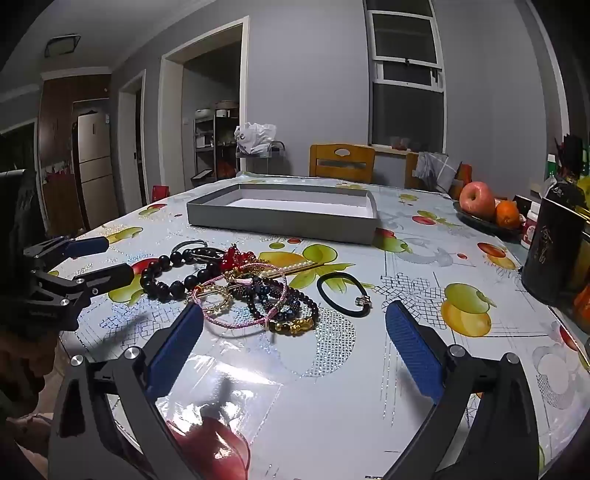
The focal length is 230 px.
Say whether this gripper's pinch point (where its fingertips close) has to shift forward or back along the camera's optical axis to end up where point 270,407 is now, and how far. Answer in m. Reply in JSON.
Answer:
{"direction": "back", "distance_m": 0.032}

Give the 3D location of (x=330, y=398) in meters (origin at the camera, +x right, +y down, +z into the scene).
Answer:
(0.021, 0.086, 0.102)

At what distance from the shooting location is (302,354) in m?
0.134

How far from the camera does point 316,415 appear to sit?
0.303 feet

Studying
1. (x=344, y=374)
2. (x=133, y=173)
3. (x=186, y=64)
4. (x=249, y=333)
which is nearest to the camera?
(x=344, y=374)

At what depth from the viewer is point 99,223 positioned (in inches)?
98.33

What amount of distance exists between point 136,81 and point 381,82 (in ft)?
9.811

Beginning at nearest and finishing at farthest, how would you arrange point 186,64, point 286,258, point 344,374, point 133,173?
point 344,374 → point 286,258 → point 186,64 → point 133,173

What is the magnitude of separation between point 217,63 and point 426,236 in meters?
3.390

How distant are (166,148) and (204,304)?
2.595m

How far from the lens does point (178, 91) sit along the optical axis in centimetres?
196.0

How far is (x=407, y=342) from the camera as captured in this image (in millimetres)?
84

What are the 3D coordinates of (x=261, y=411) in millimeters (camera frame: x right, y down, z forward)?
(-16, 89, 95)

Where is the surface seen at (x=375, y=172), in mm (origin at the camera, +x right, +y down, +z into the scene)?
(543, -459, 1374)

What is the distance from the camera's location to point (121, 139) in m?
2.365

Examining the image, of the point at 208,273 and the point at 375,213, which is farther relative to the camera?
the point at 375,213

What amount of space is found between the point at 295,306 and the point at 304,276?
5.5 centimetres

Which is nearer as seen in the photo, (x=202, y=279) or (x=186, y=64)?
(x=202, y=279)

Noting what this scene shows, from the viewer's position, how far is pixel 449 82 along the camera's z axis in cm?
93.5

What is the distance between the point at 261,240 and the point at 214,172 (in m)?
2.635

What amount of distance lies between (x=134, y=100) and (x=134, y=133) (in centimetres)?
54.3

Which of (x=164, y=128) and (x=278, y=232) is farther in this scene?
(x=164, y=128)

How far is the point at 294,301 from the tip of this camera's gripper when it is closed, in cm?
4.8

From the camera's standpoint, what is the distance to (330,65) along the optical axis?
117.8 cm

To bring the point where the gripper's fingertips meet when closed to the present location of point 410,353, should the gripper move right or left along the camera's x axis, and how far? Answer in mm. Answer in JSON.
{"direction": "right", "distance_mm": 50}

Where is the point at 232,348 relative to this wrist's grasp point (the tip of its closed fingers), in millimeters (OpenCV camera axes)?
(-41, 34, 7)

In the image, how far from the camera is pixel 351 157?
1.286 meters
